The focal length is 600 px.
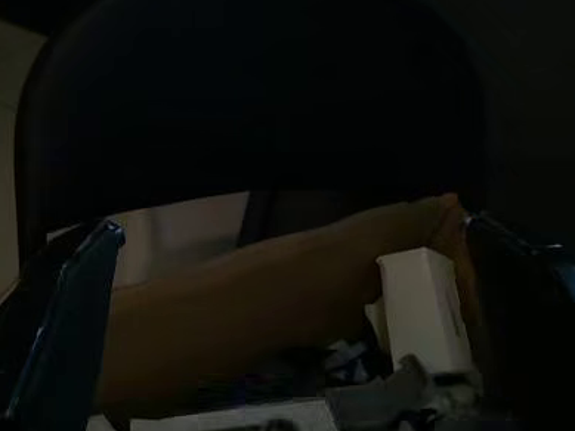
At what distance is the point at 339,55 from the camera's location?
484 mm

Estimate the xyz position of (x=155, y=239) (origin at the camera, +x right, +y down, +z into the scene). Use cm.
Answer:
(-16.1, 2.9, 74.1)

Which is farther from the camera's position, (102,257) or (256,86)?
(256,86)

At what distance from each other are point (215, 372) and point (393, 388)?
0.422 ft

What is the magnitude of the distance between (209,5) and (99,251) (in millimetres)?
370

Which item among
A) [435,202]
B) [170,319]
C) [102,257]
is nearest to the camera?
[102,257]

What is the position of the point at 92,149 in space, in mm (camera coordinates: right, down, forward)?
(-133, -45, 406)

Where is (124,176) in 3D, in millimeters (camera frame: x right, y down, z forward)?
(-114, -28, 421)

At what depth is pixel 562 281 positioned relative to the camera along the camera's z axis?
86 millimetres

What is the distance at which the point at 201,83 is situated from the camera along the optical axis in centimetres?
43.4

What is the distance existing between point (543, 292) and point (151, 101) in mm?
367

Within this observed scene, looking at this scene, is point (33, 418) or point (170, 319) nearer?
point (33, 418)

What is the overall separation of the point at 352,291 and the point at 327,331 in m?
0.041

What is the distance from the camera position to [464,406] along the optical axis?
0.443 metres

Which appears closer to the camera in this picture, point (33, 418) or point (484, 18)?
point (33, 418)

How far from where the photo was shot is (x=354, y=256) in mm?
482

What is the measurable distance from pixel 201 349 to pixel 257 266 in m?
0.068

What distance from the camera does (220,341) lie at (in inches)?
16.82

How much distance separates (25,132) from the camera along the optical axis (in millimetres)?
393

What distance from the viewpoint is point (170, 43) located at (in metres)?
0.419

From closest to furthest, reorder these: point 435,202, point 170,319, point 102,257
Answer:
point 102,257, point 170,319, point 435,202

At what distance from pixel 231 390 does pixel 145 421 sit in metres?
0.078

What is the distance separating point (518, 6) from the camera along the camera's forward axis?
0.551 metres
